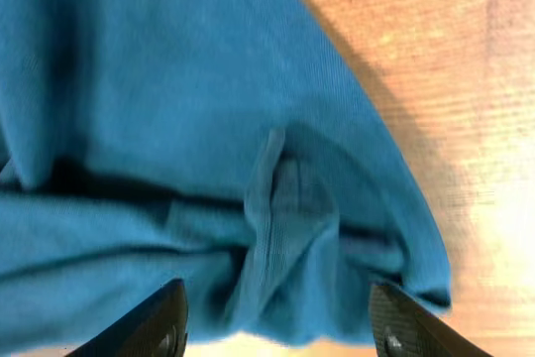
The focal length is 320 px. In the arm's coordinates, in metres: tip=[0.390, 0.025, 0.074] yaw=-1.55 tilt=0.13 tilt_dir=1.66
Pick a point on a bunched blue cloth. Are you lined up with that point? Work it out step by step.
Bunched blue cloth: at (269, 199)
Spot straight below the gripper: (305, 183)
Error right in the image ≈ -0.017 m
Error up in the image ≈ -0.009 m
Image right, in the arm's axes = (cos(yaw), sin(yaw)) = (cos(-1.55), sin(-1.55)) = (0.021, -1.000)
Image up, in the arm's axes = (-sin(yaw), cos(yaw)) = (1.000, 0.021)
Move = error right · image right + error up · image up = -0.017 · (0.021, -1.000) + (-0.009) · (1.000, 0.021) = (-0.009, 0.017) m
New position = tip + move = (0.390, 0.025) + (-0.009, 0.017) = (0.381, 0.042) m
Distance to move = √((-0.009)² + 0.017²) = 0.019 m
Lined up (within 0.02 m)? 0.019 < 0.02, so yes
